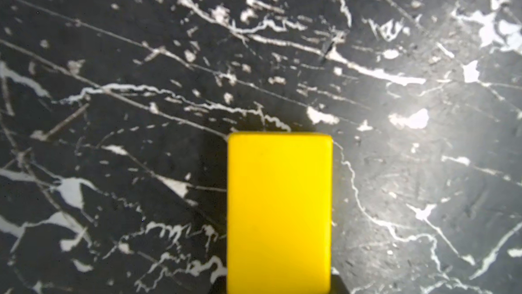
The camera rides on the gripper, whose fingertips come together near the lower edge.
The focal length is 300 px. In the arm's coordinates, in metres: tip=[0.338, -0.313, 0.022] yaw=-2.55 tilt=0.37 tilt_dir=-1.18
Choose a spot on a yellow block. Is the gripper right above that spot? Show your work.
Yellow block: pixel (279, 164)
Where the gripper would land: (281, 290)
Offset right in the image ≈ -0.002 m
Offset up in the image ≈ 0.042 m
Image right, in the arm's axes = (cos(yaw), sin(yaw)) = (cos(-2.55), sin(-2.55)) = (-0.830, -0.558)
Image up, in the arm's axes = (-sin(yaw), cos(yaw)) = (0.558, -0.830)
Move = offset right · image right + offset up · image up = -0.002 · (-0.830, -0.558) + 0.042 · (0.558, -0.830) = (0.025, -0.034) m
New position = tip + move = (0.338, -0.313) + (0.025, -0.034) = (0.363, -0.347) m
Length of the move = √(0.025² + (-0.034)²) = 0.042 m
Lined up (within 0.02 m)? 0.042 ≥ 0.02, so no
